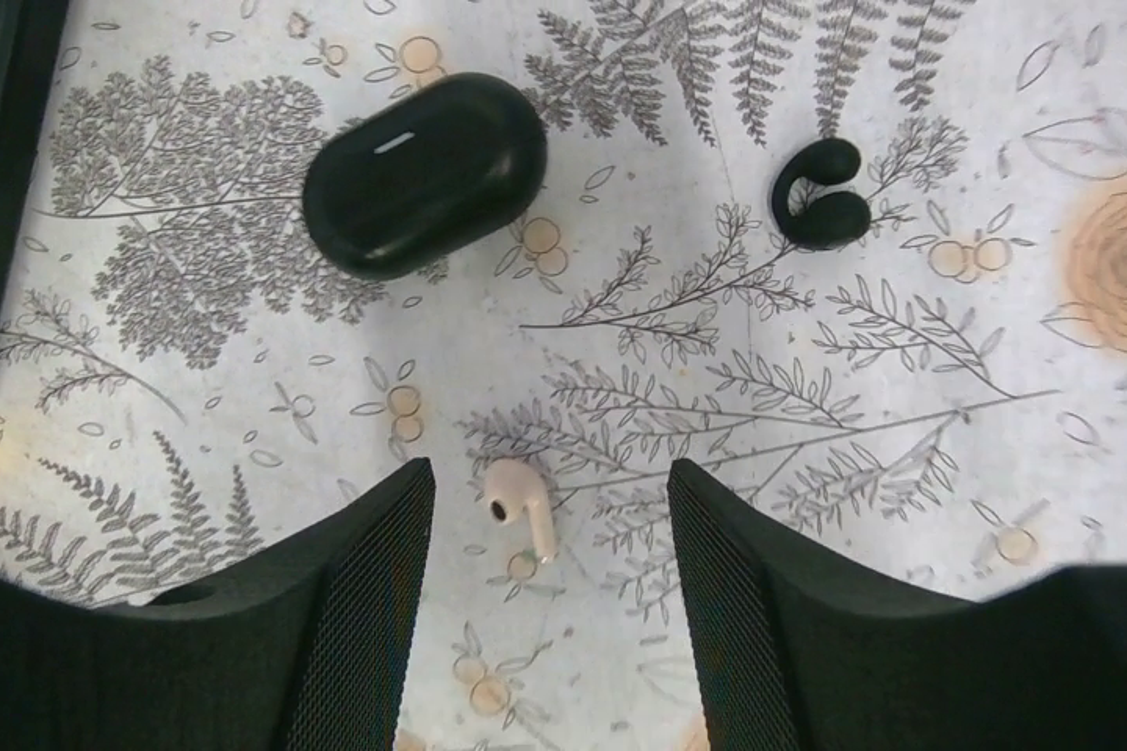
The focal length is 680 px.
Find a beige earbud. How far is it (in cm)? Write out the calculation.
Location: (517, 488)
Opposite edges: (486, 469), (553, 530)
Size in the image = √((553 - 486)² + (530 - 469)²) = 91 px
True size ≈ 2.5 cm
Distance = focal length × true size / size in the image = 680 × 2.5 / 91 = 18.7 cm
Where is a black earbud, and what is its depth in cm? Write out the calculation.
Location: (830, 226)
Opposite edges: (808, 146), (828, 248)
Size in the image = √((828 - 808)² + (248 - 146)²) = 104 px
True size ≈ 2.6 cm
Distance = focal length × true size / size in the image = 680 × 2.6 / 104 = 17.0 cm
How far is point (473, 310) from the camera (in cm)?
18.9
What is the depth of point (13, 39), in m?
0.179
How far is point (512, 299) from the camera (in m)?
0.187
